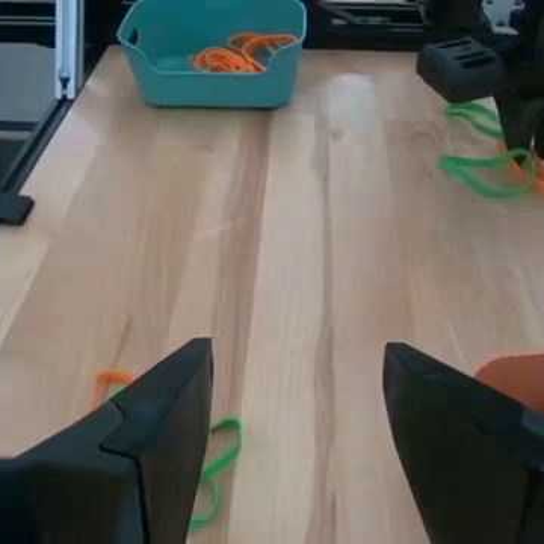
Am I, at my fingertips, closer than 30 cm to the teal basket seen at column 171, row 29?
No.
